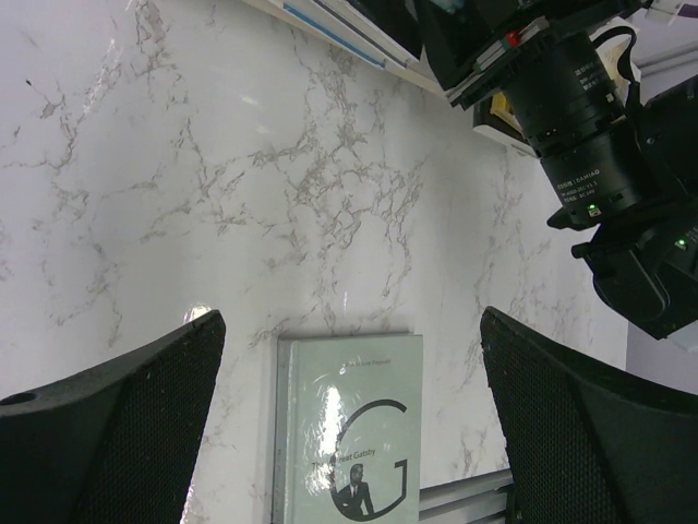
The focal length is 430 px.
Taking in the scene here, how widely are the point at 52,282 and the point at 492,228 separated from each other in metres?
0.444

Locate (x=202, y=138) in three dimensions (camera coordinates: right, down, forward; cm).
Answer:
(-11.1, -9.1, 30.9)

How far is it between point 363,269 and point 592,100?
224 mm

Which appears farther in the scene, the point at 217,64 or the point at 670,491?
the point at 217,64

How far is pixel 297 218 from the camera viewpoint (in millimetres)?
356

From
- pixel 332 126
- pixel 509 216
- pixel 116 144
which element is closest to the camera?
pixel 116 144

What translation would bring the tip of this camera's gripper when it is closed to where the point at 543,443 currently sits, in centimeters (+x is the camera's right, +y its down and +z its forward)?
(4.6, 2.4, -5.0)

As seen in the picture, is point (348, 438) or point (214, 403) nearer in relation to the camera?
point (214, 403)

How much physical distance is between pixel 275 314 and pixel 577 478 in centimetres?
28.1

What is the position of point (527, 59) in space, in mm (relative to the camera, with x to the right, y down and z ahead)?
(98, -116, 242)

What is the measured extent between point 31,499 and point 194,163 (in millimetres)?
272

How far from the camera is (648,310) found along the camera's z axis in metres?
0.263

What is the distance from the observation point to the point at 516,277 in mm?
553

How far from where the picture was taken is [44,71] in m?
0.252

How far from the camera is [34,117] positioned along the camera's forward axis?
0.816 feet

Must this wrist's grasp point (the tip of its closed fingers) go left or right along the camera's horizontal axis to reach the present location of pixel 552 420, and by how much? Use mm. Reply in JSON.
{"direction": "right", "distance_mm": 46}

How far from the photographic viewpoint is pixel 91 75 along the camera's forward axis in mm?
266

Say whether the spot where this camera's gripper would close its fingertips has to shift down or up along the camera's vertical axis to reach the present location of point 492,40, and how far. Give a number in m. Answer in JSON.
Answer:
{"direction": "up", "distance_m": 0.148}

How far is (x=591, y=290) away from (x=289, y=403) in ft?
1.855

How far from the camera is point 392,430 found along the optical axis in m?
0.391

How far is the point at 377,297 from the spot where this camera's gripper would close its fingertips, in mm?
262

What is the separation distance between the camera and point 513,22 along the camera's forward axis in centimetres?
23.9

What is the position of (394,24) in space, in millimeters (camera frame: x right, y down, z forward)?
(25, -153, 272)

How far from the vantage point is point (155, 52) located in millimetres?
290

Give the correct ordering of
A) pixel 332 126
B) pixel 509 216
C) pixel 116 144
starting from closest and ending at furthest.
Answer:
pixel 116 144
pixel 332 126
pixel 509 216

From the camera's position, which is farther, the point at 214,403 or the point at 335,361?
the point at 335,361

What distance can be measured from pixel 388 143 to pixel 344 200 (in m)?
0.082
